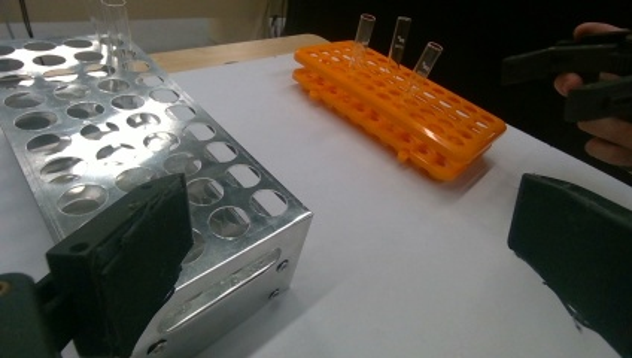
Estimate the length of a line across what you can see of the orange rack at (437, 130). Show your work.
True size ≈ 24.0 cm
Opposite edges: (295, 53), (479, 155)
Apparent size = sqrt((479 - 295)^2 + (155 - 53)^2) = 210 px
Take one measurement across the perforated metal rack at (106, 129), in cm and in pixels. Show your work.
True size ≈ 10.7 cm
Opposite edges: (51, 232), (211, 117)
Apparent size = sqrt((211 - 51)^2 + (232 - 117)^2) = 197 px
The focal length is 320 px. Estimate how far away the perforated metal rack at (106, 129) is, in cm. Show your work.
Depth = focal length * true size / apparent size = 320 * 10.7 / 197 = 17.4 cm
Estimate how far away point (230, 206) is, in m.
0.157
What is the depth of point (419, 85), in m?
0.393
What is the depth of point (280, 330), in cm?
19.0
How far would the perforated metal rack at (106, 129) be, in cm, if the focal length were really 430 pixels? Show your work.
Depth = focal length * true size / apparent size = 430 * 10.7 / 197 = 23.4 cm
